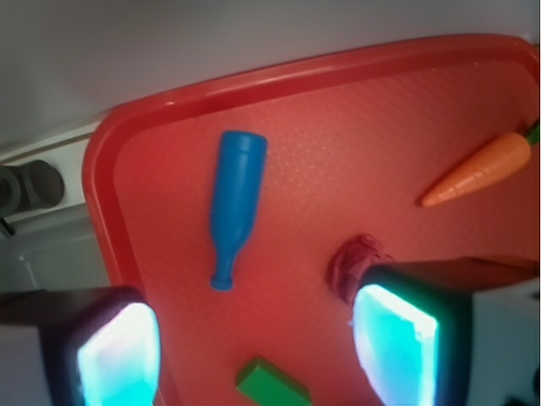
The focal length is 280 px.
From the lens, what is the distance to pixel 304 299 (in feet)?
0.734

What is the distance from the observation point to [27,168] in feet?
0.620

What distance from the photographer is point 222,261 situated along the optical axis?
7.82 inches

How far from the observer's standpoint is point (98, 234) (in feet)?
0.672

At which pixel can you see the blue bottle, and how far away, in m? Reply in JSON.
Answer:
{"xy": [234, 205], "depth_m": 0.189}

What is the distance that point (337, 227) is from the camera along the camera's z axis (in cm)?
21.6

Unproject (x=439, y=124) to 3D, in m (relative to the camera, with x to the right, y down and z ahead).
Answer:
(0.141, -0.063, 0.207)

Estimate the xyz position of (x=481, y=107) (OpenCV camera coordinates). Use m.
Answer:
(0.178, -0.078, 0.205)

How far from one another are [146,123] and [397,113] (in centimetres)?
18.8

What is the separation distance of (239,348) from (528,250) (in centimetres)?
26.7

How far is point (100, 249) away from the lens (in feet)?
0.736

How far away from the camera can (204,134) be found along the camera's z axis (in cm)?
20.7

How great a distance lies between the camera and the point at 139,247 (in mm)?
218

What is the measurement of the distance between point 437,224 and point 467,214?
0.089 feet

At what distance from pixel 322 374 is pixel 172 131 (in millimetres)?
235
